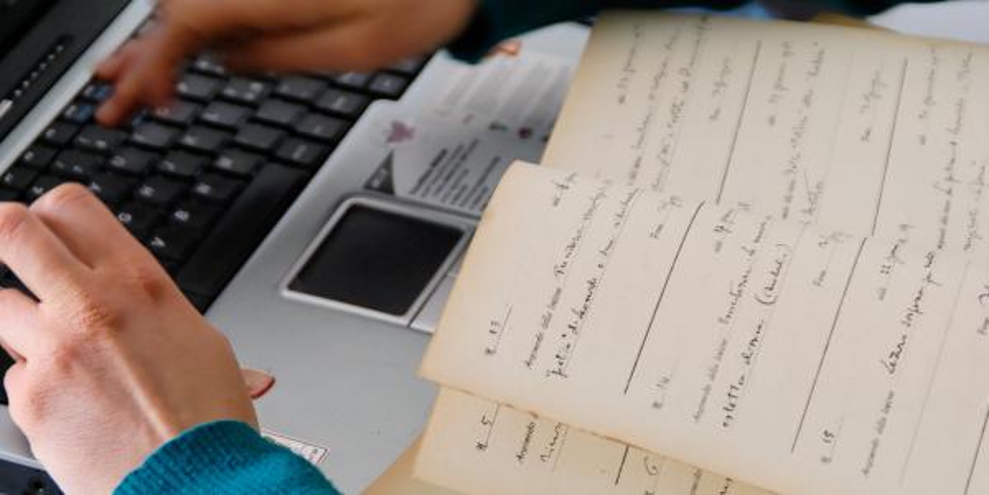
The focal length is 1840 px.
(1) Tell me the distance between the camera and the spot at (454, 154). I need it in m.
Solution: Approximately 0.914 metres
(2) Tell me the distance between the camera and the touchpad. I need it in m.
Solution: Approximately 0.862 metres
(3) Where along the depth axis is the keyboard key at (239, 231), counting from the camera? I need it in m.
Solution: Approximately 0.870 metres
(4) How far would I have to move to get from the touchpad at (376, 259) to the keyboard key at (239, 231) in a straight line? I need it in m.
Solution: Approximately 0.067 metres
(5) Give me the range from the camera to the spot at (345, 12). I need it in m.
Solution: Approximately 0.879 metres
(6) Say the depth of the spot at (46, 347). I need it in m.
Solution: Approximately 0.759 metres
